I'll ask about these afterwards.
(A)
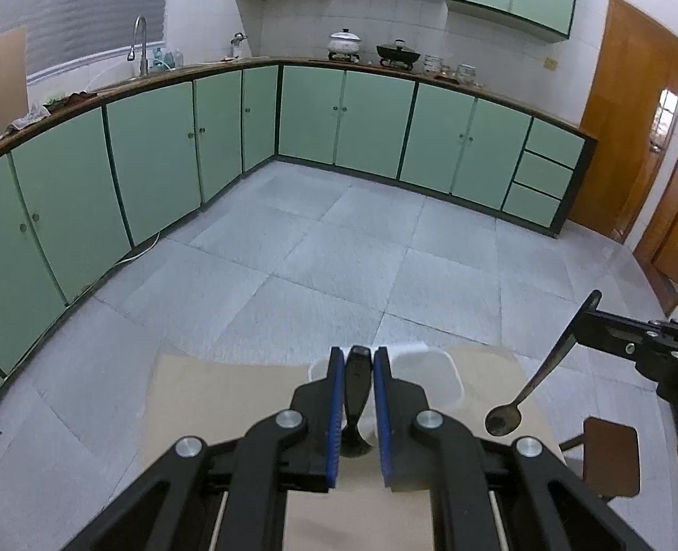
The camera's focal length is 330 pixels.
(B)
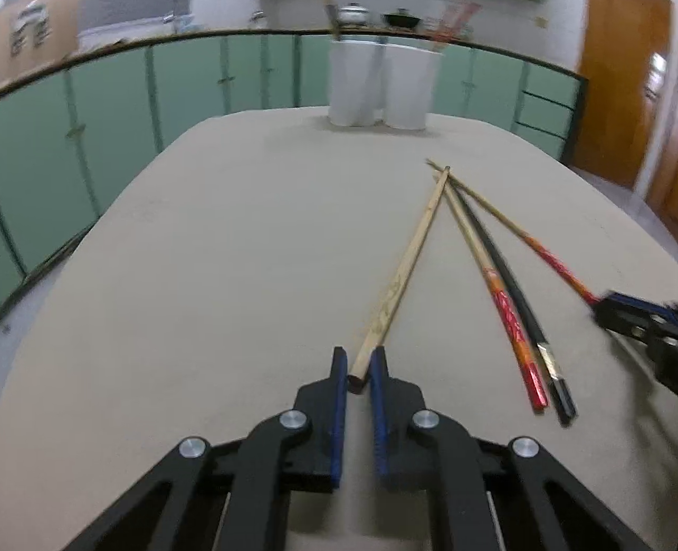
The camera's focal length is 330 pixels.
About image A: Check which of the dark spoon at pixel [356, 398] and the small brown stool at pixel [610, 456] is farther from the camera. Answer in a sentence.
Depth comparison of the dark spoon at pixel [356, 398] and the small brown stool at pixel [610, 456]: the farther is the small brown stool.
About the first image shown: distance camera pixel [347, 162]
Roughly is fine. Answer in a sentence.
Pixel [347, 162] lies at roughly 2.2 metres from the camera.
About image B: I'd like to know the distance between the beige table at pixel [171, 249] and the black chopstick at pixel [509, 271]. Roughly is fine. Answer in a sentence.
The beige table at pixel [171, 249] and the black chopstick at pixel [509, 271] sit about 0.2 metres from each other.
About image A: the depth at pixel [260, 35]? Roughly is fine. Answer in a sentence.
The camera sees pixel [260, 35] at a depth of 2.2 metres.
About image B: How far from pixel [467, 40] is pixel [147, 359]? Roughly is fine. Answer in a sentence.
In the real scene, pixel [147, 359] and pixel [467, 40] are separated by 2.5 metres, point to point.
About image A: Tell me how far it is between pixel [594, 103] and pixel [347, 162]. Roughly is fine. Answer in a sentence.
The 3D distance between pixel [594, 103] and pixel [347, 162] comes to 2.0 metres.
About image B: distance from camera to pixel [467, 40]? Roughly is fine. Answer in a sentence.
Along the camera's viewing axis, pixel [467, 40] is 1.7 metres out.
